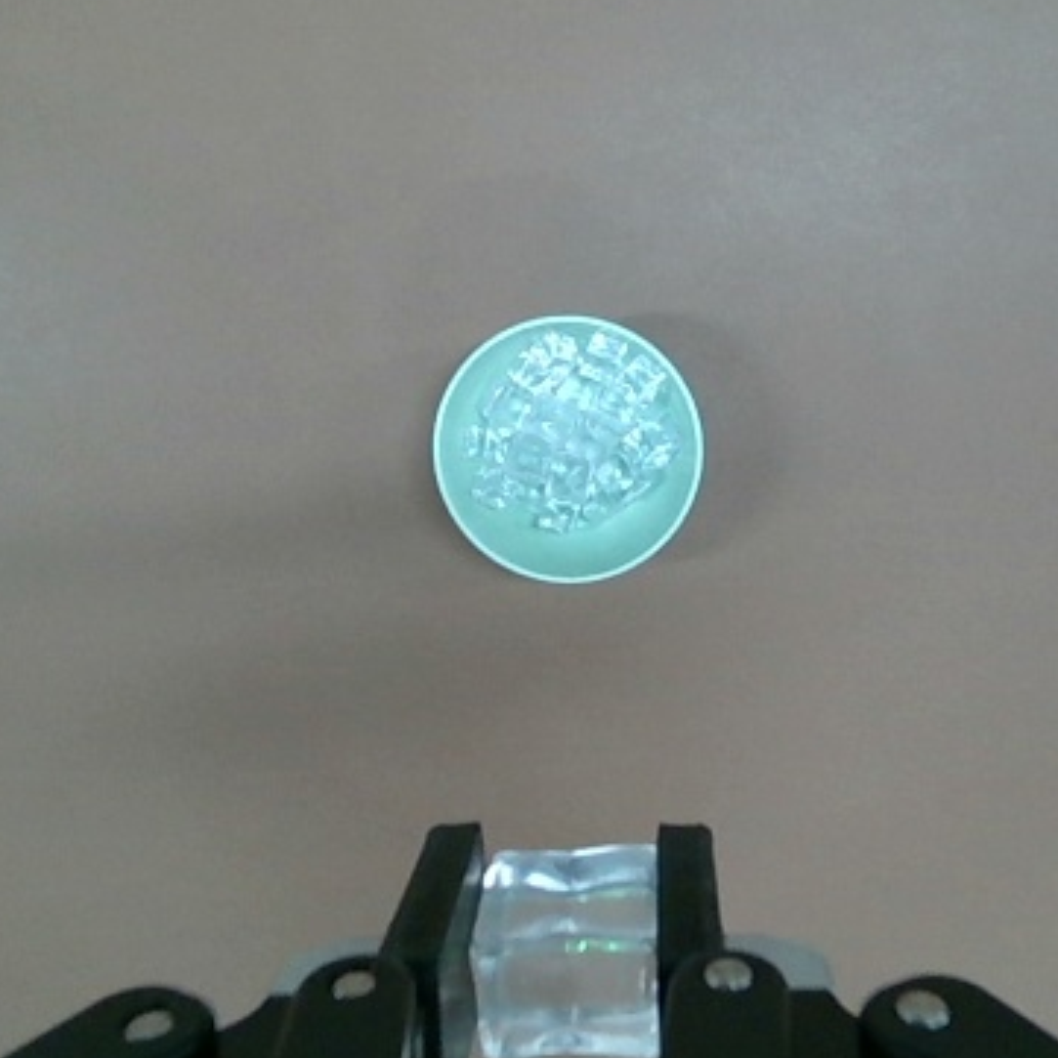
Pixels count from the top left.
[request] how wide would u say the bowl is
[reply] 13.7 cm
